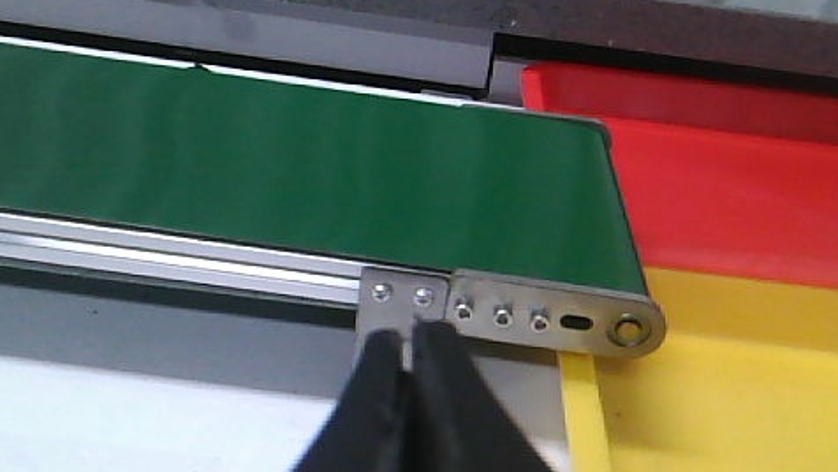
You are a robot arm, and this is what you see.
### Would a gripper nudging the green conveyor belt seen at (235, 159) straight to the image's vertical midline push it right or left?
right

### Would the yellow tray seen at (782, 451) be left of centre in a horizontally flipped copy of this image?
yes

